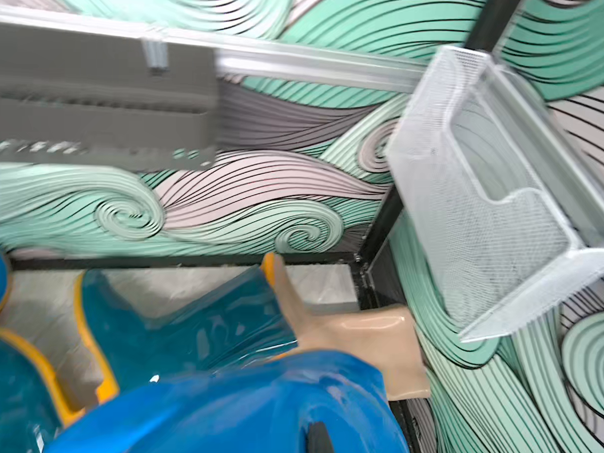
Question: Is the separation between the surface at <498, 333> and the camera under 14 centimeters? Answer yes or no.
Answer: no

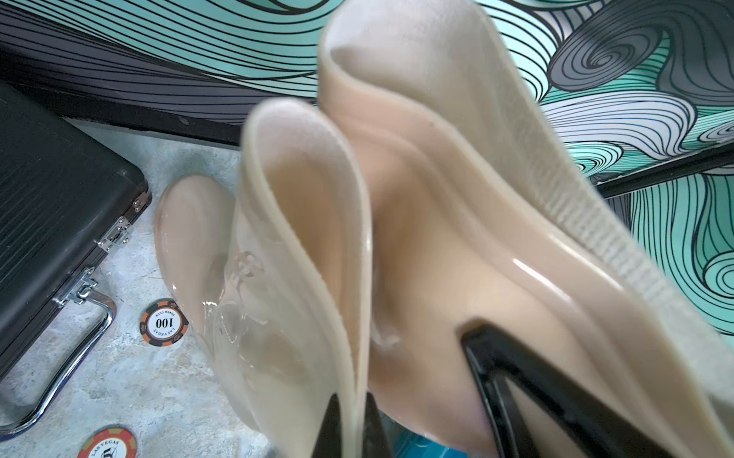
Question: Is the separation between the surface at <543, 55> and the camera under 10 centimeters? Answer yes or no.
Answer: no

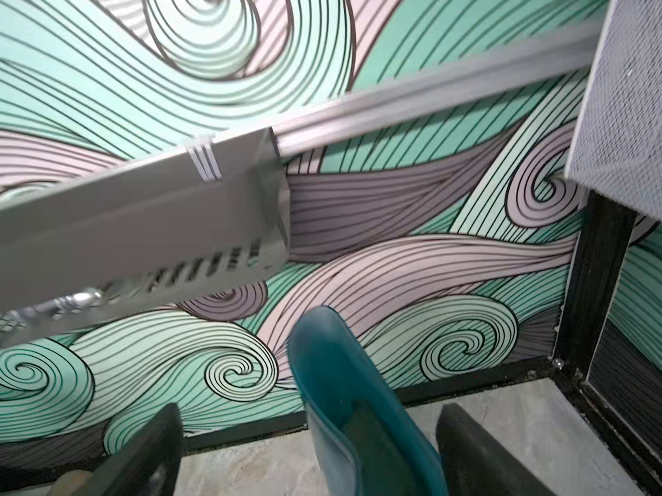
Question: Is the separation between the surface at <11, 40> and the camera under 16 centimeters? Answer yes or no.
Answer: no

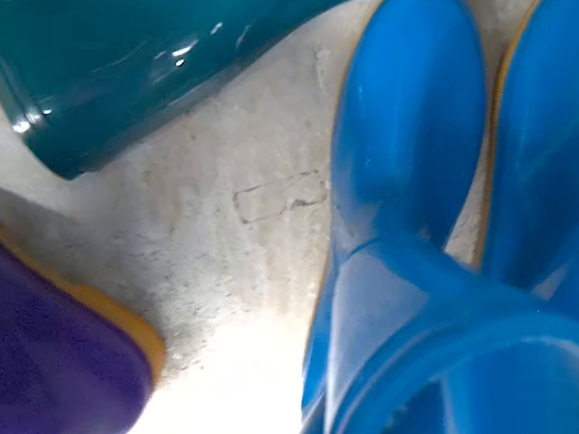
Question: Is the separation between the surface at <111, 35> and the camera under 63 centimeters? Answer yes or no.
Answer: yes

